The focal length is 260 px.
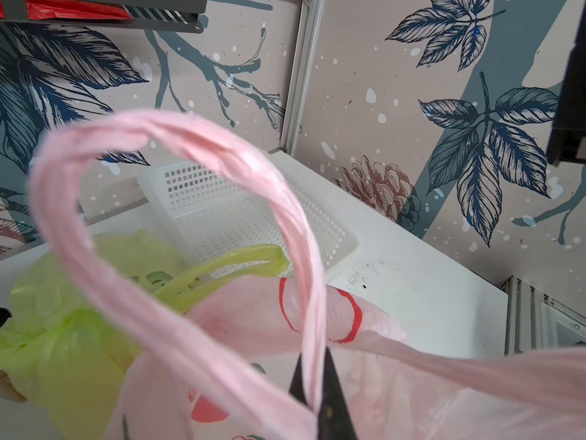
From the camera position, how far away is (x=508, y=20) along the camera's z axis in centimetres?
45.9

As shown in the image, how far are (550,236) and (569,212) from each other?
0.06 m

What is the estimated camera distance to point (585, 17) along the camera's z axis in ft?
0.28

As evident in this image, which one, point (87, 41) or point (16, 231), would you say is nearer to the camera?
point (87, 41)

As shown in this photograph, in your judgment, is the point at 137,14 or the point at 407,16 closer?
the point at 137,14

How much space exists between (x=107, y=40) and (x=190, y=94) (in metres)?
0.17

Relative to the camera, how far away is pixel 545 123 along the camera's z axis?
48.3cm

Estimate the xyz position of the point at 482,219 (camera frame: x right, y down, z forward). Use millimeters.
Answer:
(469, -2, 624)

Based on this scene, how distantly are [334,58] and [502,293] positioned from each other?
68.8 cm

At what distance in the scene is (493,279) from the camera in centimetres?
66.4

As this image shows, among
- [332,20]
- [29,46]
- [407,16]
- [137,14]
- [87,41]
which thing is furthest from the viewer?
[332,20]

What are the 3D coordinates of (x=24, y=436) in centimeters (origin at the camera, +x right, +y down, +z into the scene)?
(-27.6, 20.9, 29.9)

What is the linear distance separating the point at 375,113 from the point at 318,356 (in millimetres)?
706

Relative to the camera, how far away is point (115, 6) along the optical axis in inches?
11.36

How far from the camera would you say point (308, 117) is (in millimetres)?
827

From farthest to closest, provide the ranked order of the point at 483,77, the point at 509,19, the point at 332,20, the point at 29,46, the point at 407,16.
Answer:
the point at 332,20 > the point at 407,16 > the point at 483,77 > the point at 509,19 > the point at 29,46

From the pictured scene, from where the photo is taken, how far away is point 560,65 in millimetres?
439

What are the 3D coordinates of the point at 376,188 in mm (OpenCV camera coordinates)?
(252, -89, 777)

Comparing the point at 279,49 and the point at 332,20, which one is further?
the point at 279,49

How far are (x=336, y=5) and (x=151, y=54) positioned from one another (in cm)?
45.0

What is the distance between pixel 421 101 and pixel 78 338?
0.70 metres

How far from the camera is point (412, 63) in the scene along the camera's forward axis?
1.922 ft

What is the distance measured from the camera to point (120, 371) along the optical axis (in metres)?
0.22
